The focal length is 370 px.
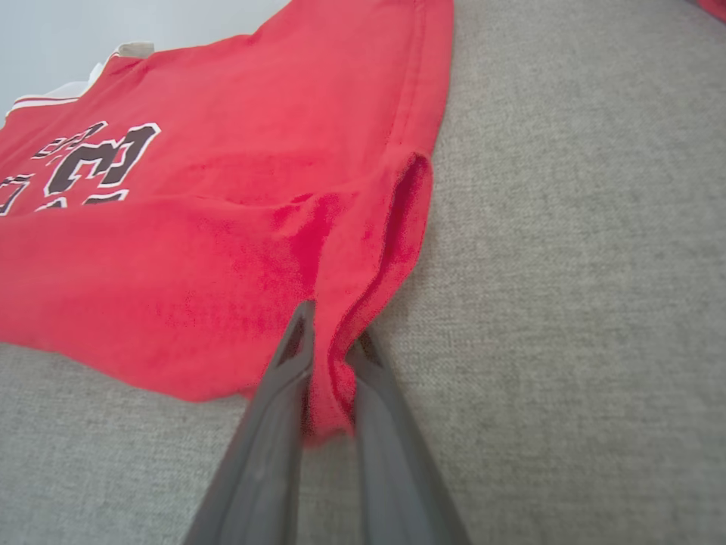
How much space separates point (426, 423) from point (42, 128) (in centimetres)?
35.9

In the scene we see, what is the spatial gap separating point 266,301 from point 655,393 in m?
0.097

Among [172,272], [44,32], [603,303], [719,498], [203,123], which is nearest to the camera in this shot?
[719,498]

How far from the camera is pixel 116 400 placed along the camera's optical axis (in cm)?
11.4

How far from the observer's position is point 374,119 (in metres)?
0.147

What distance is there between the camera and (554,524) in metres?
0.070

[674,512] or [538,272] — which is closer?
[674,512]

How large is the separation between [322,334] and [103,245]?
102 millimetres

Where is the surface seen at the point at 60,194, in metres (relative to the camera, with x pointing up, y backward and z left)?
(0.041, -0.187, 0.159)

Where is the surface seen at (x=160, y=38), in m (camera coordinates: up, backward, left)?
(0.300, -0.478, 0.260)

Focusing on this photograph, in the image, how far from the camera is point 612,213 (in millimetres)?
103

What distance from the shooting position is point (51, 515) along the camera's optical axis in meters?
0.098

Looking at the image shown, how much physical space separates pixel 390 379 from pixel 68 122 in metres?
0.326

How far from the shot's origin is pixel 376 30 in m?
0.185

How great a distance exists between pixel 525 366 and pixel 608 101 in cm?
9.7

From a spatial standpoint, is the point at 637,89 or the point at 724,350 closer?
the point at 724,350

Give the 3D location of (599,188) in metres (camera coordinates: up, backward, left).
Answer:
(0.023, -0.109, -0.066)

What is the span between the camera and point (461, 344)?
0.095 m

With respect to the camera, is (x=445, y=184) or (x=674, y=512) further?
(x=445, y=184)

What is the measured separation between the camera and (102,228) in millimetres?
136

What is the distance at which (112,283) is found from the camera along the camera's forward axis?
0.123 meters

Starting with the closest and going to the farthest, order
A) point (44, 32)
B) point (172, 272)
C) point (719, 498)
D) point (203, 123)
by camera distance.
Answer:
1. point (719, 498)
2. point (172, 272)
3. point (203, 123)
4. point (44, 32)
